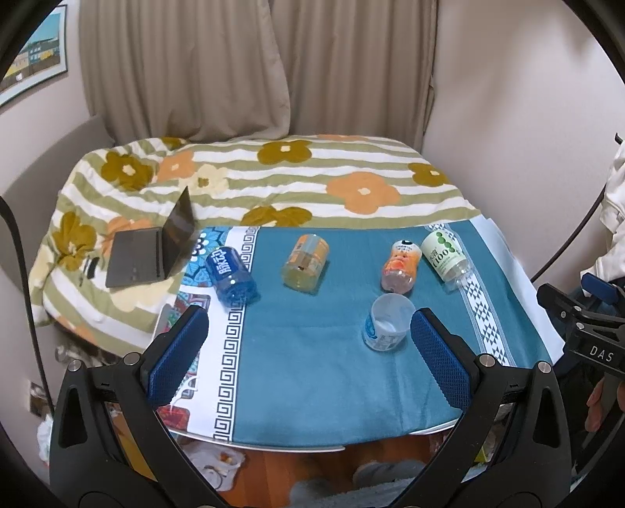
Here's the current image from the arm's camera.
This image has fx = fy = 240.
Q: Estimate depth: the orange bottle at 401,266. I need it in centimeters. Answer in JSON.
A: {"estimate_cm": 35.8}
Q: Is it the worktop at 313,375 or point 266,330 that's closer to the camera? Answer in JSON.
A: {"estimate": "worktop at 313,375"}
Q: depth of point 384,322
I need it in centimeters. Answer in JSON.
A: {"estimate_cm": 30.3}
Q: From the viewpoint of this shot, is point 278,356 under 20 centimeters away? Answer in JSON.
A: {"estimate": false}
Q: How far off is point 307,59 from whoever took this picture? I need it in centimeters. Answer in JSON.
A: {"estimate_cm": 108.0}
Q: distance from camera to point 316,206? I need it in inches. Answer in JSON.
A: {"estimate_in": 33.6}
